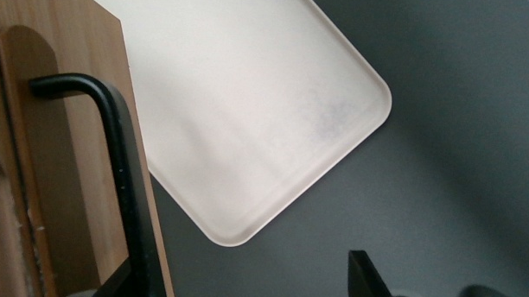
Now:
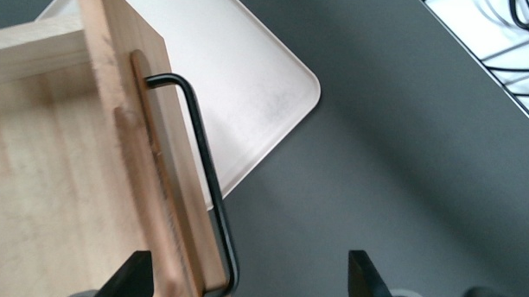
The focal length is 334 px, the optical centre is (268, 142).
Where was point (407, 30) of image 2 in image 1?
[506, 34]
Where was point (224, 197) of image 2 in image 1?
[254, 232]
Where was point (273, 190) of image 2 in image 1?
[320, 226]
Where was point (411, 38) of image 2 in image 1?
[510, 44]
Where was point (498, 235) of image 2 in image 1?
out of view
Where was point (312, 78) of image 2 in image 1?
[382, 87]
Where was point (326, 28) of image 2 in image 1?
[402, 24]
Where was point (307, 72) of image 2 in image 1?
[374, 78]
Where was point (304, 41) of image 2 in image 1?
[374, 38]
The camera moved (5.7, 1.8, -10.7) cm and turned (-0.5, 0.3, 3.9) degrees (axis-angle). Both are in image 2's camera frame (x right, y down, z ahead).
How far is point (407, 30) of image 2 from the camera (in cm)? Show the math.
Match in image 1: (506, 34)
Lens distortion: small
Corrected for the turn = (506, 34) rotated by (0.5, -0.3, -3.9) degrees = (496, 15)
Shift in x = 496 - 407 = 89 px
Pixels from centre = 496 - 268 = 228 px
Depth = (focal length × move right - pixels from centre × move ahead) / shift = (334 × 5.7 - 228 × (-10.7)) / 89 = (1903.8 - (-2439.6)) / 89 = 4343.4 / 89 = 48.8 cm
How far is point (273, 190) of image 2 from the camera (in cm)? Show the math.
Match in image 1: (320, 226)
Lens distortion: small
Corrected for the turn = (320, 226) rotated by (0.5, -0.3, -3.9) degrees = (324, 219)
Shift in x = 324 - 273 = 51 px
Pixels from centre = 324 - 268 = 56 px
Depth = (focal length × move right - pixels from centre × move ahead) / shift = (334 × 5.7 - 56 × (-10.7)) / 51 = (1903.8 - (-599.2)) / 51 = 2503 / 51 = 49.1 cm
